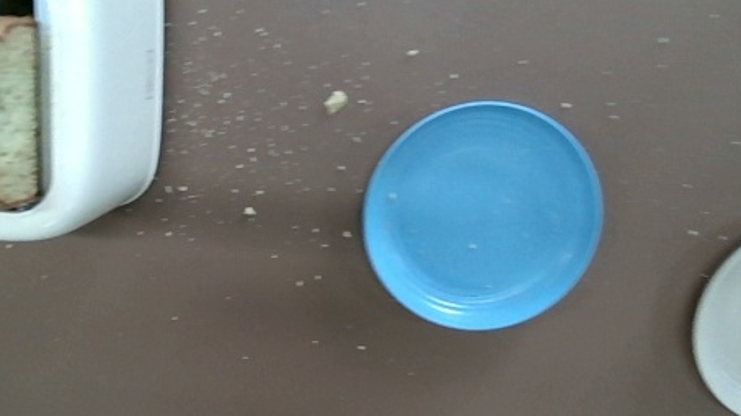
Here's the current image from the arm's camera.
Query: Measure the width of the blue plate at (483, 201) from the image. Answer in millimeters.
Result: 198 millimeters
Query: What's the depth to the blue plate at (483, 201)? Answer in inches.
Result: 21.5 inches
